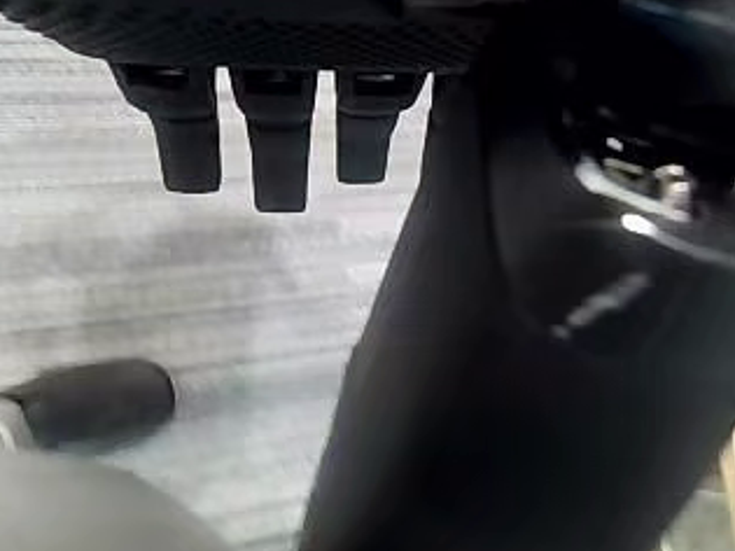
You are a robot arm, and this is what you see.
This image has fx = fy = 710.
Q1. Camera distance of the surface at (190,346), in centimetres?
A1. 56.8 centimetres from the camera.

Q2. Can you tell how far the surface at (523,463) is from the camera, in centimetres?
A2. About 5.6 centimetres.

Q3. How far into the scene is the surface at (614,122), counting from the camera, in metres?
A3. The depth is 0.056 metres.

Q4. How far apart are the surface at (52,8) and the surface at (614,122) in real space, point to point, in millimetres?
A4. approx 54 millimetres

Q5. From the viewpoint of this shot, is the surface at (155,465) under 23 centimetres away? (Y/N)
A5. N

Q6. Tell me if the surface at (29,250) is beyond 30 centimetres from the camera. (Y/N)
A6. Y

